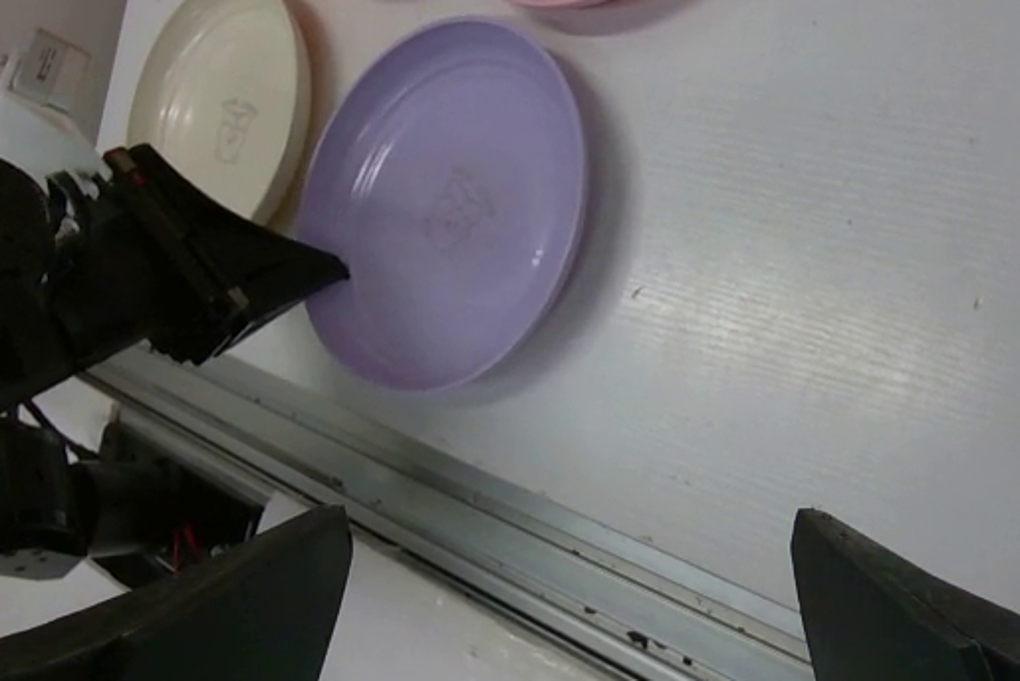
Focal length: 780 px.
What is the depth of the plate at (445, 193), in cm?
41.1
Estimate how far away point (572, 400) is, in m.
0.38
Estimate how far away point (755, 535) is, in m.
0.33
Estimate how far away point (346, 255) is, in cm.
47.0
